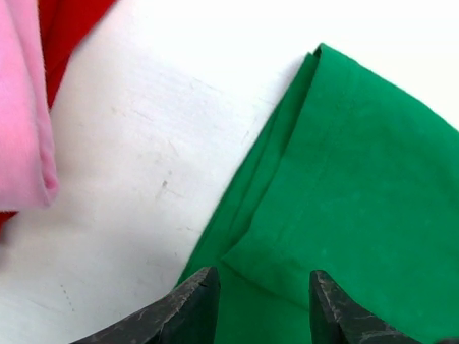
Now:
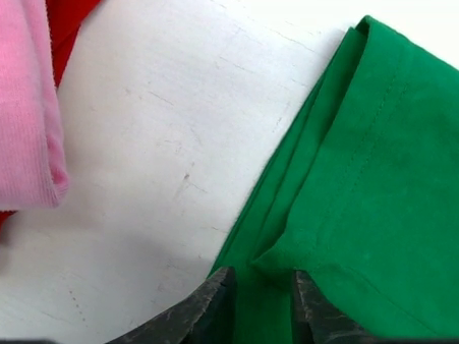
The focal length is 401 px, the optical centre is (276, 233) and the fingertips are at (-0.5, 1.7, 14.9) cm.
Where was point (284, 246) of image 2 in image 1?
[248, 242]
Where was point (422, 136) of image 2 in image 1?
[371, 147]
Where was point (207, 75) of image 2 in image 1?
[183, 95]
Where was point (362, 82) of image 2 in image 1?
[315, 100]
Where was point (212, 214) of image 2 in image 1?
[187, 216]
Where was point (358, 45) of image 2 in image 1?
[313, 68]
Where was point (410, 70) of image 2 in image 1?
[356, 89]
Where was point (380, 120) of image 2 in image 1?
[332, 133]
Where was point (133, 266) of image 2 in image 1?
[118, 262]
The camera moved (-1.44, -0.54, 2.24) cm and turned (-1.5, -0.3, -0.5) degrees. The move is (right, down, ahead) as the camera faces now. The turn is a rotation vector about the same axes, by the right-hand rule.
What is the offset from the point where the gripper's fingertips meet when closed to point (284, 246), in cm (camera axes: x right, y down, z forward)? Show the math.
Match in image 1: (248, 242)
Lens distortion: small
Corrected for the turn = (248, 242) rotated by (1.5, 0.3, 0.5) degrees = (250, 231)
Disparity in x = 250 - 284 = -34 px
Pixels from centre = 250 - 276 = -26 px
Depth = (focal length × move right - pixels from centre × move ahead) / disparity = (401 × (-1.44) - (-26) × 2.24) / (-34) = (-577.44 - (-58.24)) / (-34) = -519.2 / (-34) = 15.3 cm
Right of the camera = (x - centre x) × depth / focal length = (284 - 276) × 15.3 / 401 = 0.3 cm
Down from the camera = (y - centre y) × depth / focal length = (246 - 233) × 15.3 / 401 = 0.5 cm
Offset = (right, down, depth) - fingertips = (0.3, 0.5, 15.3) - (-0.5, 1.7, 14.9) = (0.8, -1.2, 0.4) cm
Between the fingers? maybe
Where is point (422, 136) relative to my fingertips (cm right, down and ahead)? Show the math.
Match in image 1: (371, 147)
Lens distortion: small
Corrected for the turn = (371, 147) rotated by (1.5, 0.3, 0.5) degrees = (375, 137)
Disparity in x = 375 - 422 = -47 px
Pixels from centre = 375 - 276 = 99 px
Depth = (focal length × move right - pixels from centre × move ahead) / disparity = (401 × (-1.44) - 99 × 2.24) / (-47) = (-577.44 - 221.76) / (-47) = -799.2 / (-47) = 17.0 cm
Right of the camera = (x - centre x) × depth / focal length = (422 - 276) × 17.0 / 401 = 6.2 cm
Down from the camera = (y - centre y) × depth / focal length = (136 - 233) × 17.0 / 401 = -4.1 cm
Offset = (right, down, depth) - fingertips = (6.2, -4.1, 17.0) - (-0.5, 1.7, 14.9) = (6.7, -5.8, 2.1) cm
Between the fingers? no
